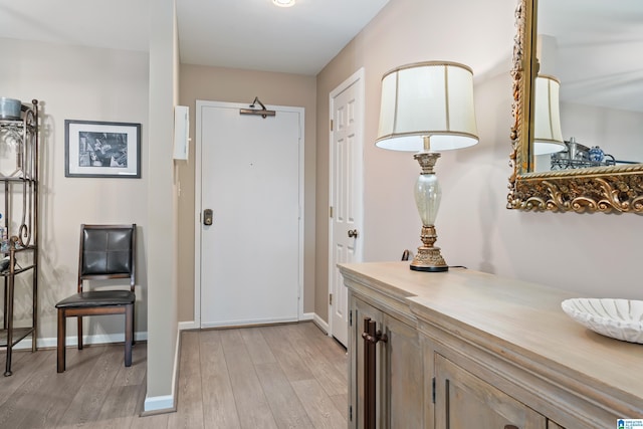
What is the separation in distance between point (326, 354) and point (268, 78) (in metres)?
2.56

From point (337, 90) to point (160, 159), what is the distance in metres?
1.72

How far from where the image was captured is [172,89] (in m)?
2.17

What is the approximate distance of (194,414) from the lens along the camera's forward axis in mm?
2145

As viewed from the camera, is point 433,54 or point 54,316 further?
point 54,316

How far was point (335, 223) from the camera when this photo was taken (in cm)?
340

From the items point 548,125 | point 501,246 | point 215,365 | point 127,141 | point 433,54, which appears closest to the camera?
point 548,125

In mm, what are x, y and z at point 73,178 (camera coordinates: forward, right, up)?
(3240, -2025, 296)

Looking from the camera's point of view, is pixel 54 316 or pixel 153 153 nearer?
pixel 153 153

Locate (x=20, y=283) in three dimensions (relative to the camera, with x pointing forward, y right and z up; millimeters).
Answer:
(3154, -2395, -552)

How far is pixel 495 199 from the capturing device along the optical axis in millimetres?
1548

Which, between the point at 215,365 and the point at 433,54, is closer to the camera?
the point at 433,54

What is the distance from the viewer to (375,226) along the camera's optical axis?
104 inches

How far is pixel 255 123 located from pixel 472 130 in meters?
2.70

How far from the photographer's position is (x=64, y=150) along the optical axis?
3.21m

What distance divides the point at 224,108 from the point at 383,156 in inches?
72.3

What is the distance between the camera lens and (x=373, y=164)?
8.77ft

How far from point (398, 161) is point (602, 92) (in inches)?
49.9

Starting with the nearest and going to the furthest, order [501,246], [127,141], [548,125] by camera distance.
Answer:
1. [548,125]
2. [501,246]
3. [127,141]

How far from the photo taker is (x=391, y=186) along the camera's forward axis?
7.98 ft

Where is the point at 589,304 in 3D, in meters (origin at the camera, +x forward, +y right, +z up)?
(0.87, 0.59, -0.20)

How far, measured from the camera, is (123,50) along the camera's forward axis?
3.34 metres

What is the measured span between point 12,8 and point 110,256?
5.94 feet
